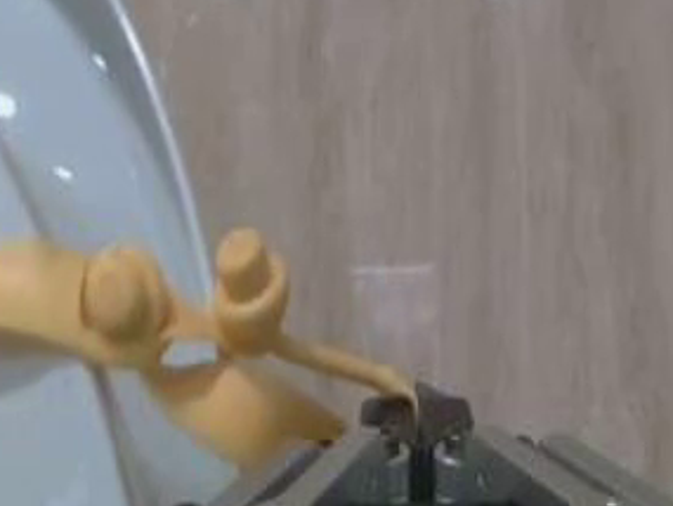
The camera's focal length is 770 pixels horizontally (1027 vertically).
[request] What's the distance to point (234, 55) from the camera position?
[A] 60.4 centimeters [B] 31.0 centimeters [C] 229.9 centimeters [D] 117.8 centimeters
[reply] [A] 60.4 centimeters
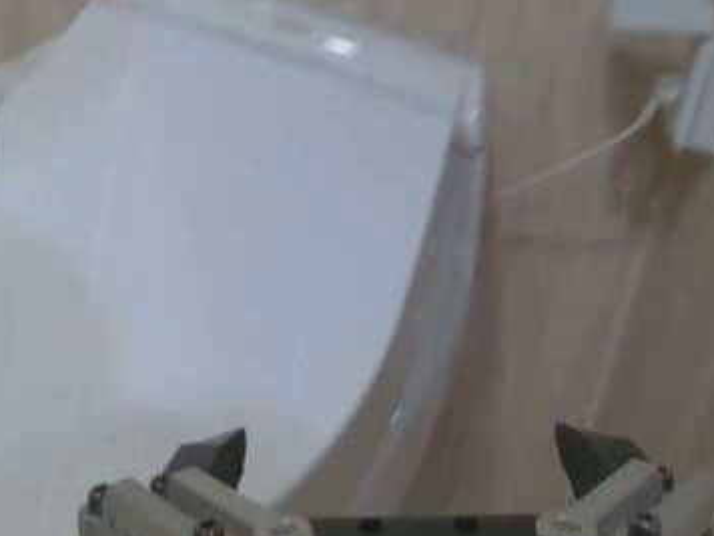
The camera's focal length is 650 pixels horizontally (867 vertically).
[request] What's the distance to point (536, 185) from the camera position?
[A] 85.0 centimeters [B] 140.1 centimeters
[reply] [A] 85.0 centimeters
